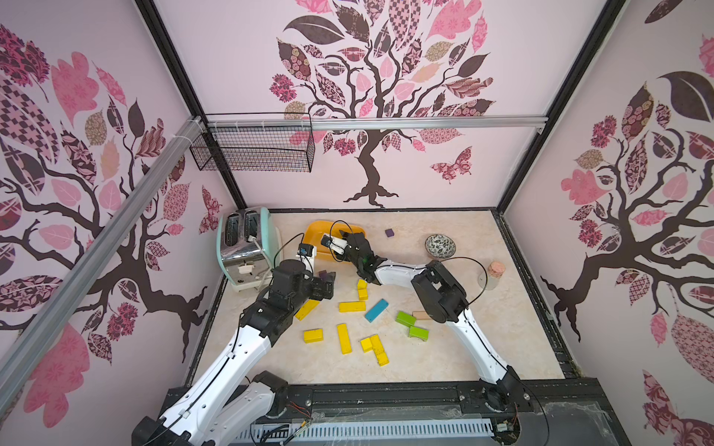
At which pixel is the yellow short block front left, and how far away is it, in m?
(317, 335), 0.857 m
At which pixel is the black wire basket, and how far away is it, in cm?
(212, 150), 102.5 cm
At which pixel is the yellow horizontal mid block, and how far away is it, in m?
(343, 306), 0.932 m
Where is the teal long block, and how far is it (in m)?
(371, 316), 0.914 m
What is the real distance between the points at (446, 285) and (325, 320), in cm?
44.3
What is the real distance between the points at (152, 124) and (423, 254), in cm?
95.7
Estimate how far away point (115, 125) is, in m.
0.616
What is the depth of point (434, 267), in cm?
65.5
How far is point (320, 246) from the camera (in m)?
0.892
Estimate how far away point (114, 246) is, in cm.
57.6
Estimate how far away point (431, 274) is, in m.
0.682
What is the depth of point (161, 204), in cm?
76.1
